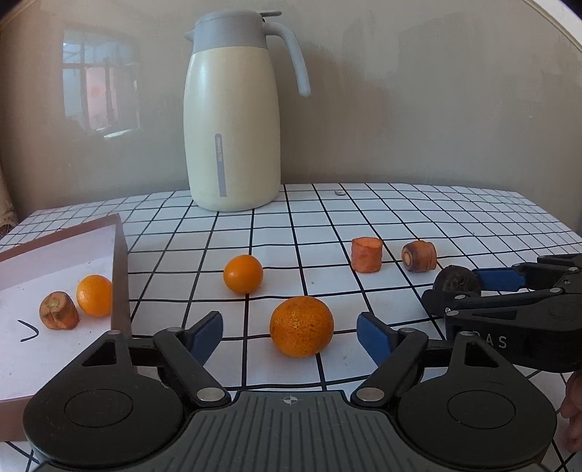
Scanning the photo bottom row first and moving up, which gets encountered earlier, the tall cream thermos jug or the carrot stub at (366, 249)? The carrot stub.
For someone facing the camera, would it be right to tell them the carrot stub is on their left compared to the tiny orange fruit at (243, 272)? Yes.
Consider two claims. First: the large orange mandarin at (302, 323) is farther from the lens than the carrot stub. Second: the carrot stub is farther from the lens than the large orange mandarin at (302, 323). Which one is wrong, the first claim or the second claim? The first claim.
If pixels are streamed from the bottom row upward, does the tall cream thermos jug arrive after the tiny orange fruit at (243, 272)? Yes.
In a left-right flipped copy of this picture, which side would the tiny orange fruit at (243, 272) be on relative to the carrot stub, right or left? Right.
